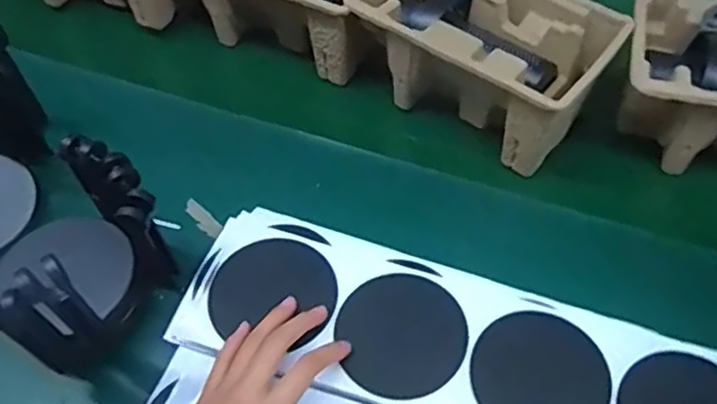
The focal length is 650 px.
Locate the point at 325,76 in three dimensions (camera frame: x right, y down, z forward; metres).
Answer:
(-0.034, -0.130, 0.670)

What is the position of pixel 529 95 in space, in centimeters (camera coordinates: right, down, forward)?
(13.9, -8.6, 51.6)

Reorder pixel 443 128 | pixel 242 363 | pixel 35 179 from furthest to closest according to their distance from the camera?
pixel 443 128
pixel 35 179
pixel 242 363

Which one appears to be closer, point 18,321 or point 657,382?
point 18,321

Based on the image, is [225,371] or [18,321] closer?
[18,321]

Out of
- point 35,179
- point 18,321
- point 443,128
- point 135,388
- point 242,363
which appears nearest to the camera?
point 18,321

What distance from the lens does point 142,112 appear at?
647 mm

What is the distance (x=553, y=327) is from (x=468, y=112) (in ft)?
0.774

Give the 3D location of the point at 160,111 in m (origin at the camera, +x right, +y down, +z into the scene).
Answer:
(-0.195, -0.090, 0.648)

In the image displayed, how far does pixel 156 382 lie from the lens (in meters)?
0.474

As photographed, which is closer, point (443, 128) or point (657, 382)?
point (657, 382)

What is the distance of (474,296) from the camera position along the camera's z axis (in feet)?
1.581

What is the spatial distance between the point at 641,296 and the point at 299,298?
270 millimetres

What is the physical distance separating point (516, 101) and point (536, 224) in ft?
0.346

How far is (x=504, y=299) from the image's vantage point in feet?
1.577

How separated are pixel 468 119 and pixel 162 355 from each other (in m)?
0.345

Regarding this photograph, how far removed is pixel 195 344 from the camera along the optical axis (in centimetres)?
47.7

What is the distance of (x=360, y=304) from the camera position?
0.478 m

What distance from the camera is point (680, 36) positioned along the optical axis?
0.586 metres

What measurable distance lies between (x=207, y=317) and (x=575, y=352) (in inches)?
10.54

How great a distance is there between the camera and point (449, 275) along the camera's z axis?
1.632 ft

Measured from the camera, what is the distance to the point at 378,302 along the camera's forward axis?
0.477 meters

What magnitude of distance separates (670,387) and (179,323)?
0.354 meters
